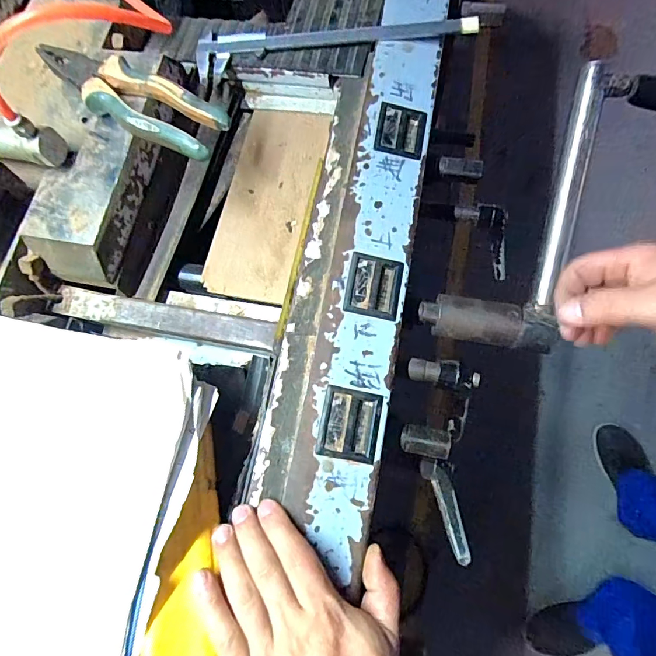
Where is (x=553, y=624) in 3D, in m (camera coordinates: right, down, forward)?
(0.538, 0.706, 1.009)

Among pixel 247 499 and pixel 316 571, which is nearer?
pixel 316 571

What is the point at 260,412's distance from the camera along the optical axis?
363 millimetres

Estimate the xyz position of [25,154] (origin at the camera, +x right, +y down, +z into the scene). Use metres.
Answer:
(-0.259, -0.149, 0.363)

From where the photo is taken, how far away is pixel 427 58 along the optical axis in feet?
1.47

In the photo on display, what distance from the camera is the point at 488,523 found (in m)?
1.20

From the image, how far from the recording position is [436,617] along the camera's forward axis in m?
1.14

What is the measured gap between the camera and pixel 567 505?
1.12 meters

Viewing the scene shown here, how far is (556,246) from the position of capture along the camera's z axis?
0.39 m

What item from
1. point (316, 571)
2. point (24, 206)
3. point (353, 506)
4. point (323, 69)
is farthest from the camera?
point (323, 69)

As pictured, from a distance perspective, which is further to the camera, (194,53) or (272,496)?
(194,53)

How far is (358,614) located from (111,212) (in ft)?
1.25

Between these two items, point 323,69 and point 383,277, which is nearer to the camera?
point 383,277

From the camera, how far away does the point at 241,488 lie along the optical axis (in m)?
0.35

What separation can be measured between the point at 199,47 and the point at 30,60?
0.17 m

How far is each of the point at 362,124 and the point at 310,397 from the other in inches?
10.85

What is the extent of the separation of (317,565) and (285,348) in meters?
0.17

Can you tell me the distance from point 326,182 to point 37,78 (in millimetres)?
304

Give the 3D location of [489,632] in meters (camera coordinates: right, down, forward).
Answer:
(0.431, 0.814, 1.129)

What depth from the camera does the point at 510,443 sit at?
120.3cm

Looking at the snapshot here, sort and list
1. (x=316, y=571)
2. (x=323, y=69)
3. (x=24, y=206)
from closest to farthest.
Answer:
(x=316, y=571) → (x=24, y=206) → (x=323, y=69)

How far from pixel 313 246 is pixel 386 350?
4.76 inches

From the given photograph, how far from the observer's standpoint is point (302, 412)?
1.153 feet
